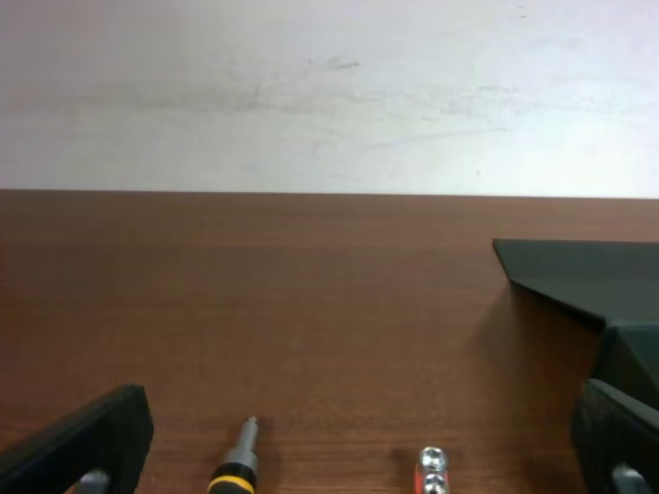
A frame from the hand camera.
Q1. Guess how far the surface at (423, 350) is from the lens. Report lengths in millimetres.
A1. approx. 359 millimeters

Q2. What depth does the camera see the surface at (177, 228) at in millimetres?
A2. approx. 561 millimeters

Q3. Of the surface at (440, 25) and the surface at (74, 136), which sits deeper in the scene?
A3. the surface at (74, 136)

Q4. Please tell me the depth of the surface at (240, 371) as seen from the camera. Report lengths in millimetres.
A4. approx. 348 millimeters

